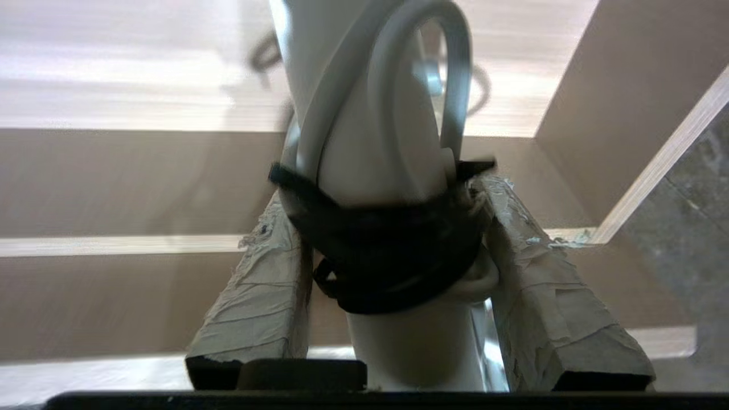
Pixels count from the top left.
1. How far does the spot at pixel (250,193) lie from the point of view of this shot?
305 mm.
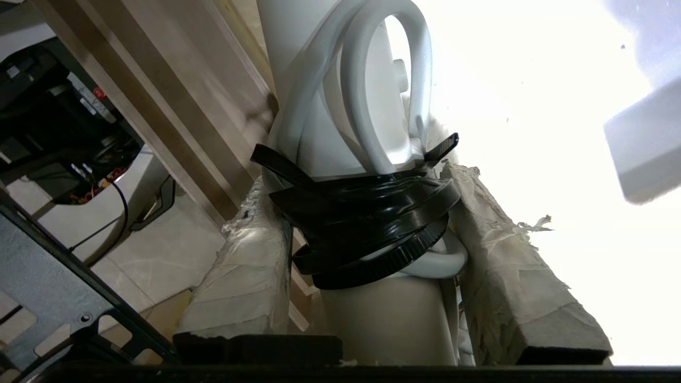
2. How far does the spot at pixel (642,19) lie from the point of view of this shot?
323 mm.
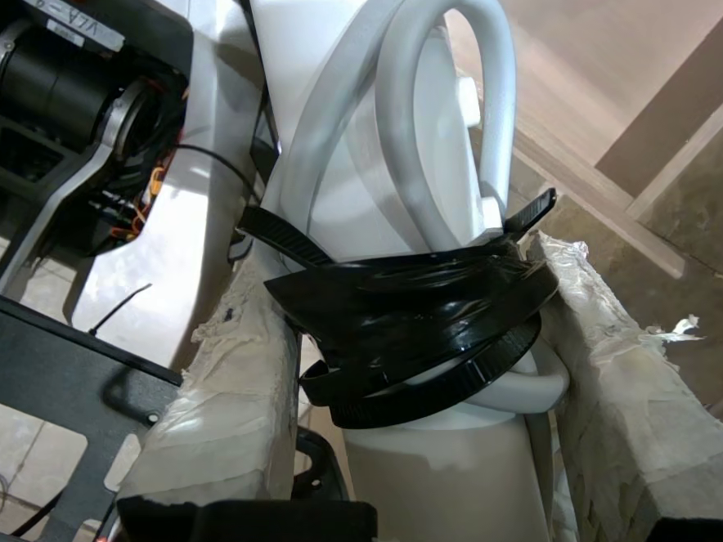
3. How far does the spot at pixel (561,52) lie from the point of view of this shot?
600 mm.
